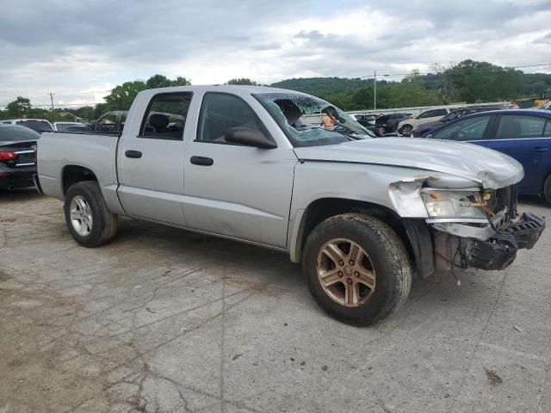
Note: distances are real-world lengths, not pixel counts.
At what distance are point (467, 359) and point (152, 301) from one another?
251cm

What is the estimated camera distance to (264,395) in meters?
2.66

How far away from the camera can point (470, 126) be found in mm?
7832

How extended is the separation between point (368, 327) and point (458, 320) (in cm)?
72

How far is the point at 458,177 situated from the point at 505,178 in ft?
1.87

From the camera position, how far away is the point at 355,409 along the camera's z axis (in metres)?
2.52

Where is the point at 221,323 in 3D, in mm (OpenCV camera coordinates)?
(-415, 900, 3561)

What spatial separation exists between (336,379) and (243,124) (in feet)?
7.60

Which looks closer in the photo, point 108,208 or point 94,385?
point 94,385

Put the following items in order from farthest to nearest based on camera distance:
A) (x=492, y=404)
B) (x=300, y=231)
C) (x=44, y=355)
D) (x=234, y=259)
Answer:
(x=234, y=259)
(x=300, y=231)
(x=44, y=355)
(x=492, y=404)

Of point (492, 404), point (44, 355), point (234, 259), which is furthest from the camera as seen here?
point (234, 259)

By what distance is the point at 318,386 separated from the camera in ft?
8.97

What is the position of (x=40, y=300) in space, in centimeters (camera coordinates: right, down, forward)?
(-207, 83, 406)

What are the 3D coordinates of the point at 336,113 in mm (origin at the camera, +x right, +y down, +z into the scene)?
(622, -957, 4727)

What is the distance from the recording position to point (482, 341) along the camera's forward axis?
321 centimetres

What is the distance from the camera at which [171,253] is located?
5.34 m

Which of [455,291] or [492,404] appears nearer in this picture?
[492,404]

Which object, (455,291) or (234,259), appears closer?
(455,291)

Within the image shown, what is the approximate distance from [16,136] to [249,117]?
7552mm

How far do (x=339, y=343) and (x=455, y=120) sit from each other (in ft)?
19.7

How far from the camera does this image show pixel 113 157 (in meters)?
5.05

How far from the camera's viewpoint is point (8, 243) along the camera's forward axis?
19.5 ft

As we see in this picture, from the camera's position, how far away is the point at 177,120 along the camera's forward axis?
4699mm
